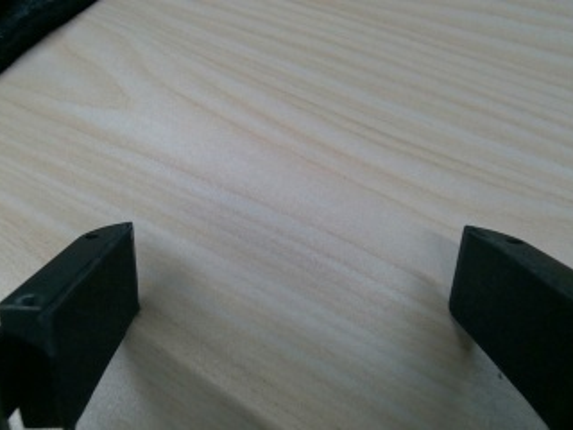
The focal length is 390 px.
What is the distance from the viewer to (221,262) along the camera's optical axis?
0.107 meters

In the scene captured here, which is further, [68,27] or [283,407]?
[68,27]

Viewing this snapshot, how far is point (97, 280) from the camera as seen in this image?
66 millimetres

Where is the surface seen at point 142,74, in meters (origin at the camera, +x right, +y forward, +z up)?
(-0.053, 0.139, 0.052)

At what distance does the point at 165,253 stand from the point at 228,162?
0.035 metres

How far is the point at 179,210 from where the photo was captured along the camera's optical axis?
0.114m

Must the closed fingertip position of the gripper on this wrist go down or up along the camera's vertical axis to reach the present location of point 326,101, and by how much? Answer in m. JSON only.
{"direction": "up", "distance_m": 0.046}

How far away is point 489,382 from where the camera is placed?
0.320ft

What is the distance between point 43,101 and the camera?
13.0 cm

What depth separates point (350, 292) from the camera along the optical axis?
10.5cm

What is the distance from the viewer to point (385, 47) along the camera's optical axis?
15.4 cm

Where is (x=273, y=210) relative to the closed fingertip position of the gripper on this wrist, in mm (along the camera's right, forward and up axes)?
(-4, 3, 8)

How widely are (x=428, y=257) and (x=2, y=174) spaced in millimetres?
131

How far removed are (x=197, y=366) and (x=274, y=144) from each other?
71 mm

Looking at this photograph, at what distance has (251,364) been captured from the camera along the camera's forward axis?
3.73 inches

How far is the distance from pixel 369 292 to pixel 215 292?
0.135ft

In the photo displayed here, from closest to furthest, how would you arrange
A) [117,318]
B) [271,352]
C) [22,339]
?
[22,339] → [117,318] → [271,352]

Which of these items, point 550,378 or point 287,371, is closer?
point 550,378

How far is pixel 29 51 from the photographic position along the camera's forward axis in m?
0.142

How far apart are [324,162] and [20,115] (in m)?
0.105

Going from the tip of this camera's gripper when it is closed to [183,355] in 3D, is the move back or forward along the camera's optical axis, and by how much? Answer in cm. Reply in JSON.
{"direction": "back", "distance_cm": 1.9}

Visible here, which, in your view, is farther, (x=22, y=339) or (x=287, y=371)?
(x=287, y=371)

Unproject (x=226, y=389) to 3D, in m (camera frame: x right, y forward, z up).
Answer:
(-0.014, 0.092, -0.042)

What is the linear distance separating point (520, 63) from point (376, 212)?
9.0 centimetres

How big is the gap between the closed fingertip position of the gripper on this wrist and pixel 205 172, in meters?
0.033

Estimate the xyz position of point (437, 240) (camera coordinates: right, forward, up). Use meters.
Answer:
(0.043, 0.115, -0.007)

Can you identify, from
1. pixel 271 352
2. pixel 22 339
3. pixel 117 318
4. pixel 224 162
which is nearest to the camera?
pixel 22 339
